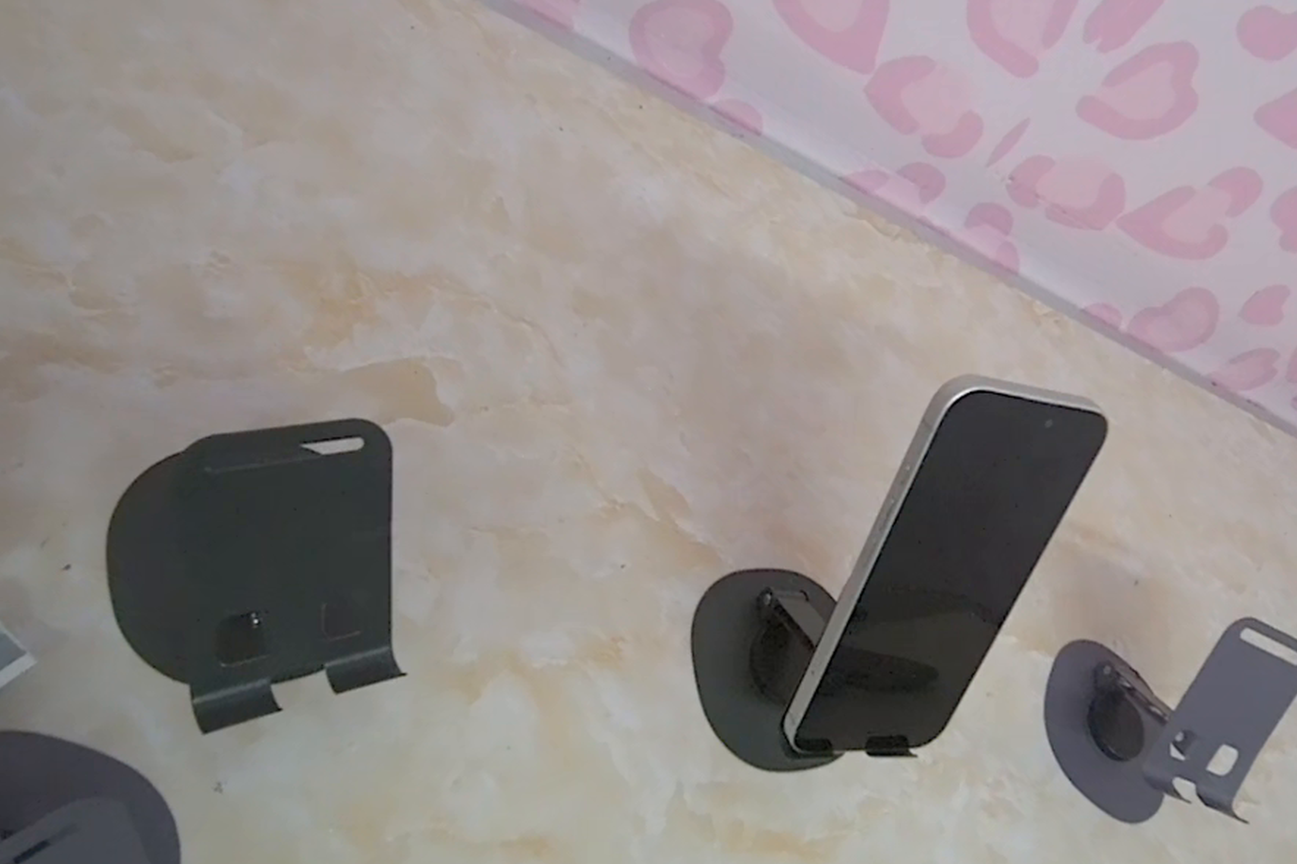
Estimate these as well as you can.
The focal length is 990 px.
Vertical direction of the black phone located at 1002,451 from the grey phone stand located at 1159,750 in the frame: up
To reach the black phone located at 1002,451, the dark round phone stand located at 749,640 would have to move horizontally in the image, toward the right.
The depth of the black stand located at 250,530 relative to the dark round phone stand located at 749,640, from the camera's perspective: closer.
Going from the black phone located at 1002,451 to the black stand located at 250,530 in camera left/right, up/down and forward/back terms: 22 cm left, 2 cm down and 4 cm back.
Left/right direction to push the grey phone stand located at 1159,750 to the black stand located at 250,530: left.
